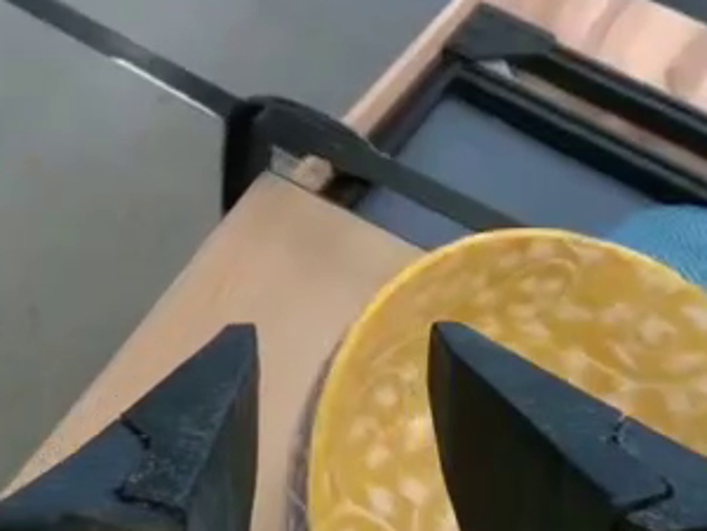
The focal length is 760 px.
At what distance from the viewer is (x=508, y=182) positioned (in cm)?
47.0

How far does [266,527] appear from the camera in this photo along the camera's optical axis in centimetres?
20.6

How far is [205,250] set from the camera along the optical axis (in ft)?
0.805

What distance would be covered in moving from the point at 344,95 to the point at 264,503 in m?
1.478

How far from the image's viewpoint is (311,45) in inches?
66.98

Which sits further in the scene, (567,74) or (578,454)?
(567,74)

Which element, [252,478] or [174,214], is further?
[174,214]

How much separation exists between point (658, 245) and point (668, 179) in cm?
7.9

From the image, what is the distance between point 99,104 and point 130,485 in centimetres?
155.3

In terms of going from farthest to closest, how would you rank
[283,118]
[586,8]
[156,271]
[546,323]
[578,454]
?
[156,271]
[586,8]
[283,118]
[546,323]
[578,454]

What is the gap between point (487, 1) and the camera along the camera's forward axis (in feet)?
1.954

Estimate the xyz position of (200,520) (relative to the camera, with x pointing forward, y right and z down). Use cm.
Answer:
(6.3, -1.3, 2.1)

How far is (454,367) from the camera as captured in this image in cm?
9.7

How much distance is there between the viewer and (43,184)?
135.2 centimetres

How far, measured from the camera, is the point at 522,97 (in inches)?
19.98

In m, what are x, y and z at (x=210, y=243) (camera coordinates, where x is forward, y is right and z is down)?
(0.246, -0.048, -0.007)

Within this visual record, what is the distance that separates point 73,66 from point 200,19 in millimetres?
318

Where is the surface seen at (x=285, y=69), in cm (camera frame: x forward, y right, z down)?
(164.2, -15.2, -43.0)

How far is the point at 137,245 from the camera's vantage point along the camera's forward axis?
51.44 inches

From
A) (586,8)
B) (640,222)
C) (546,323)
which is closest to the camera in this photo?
(546,323)

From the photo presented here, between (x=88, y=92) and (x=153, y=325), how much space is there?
1.413 meters

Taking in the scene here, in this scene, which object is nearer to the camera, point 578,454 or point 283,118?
point 578,454

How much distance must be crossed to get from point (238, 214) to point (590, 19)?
44.8cm
